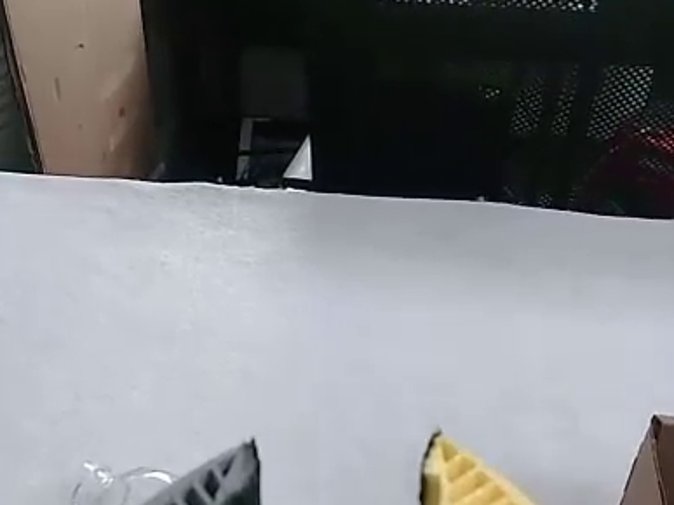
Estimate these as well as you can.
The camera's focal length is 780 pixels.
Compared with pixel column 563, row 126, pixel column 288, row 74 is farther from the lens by 43 inches.
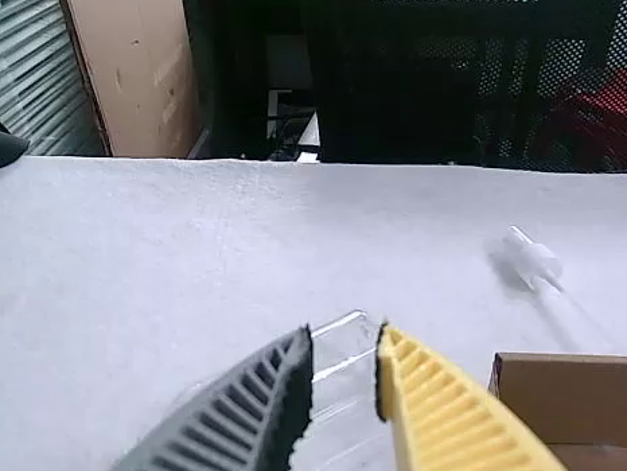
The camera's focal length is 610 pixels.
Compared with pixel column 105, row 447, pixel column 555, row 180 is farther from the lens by 6 inches.
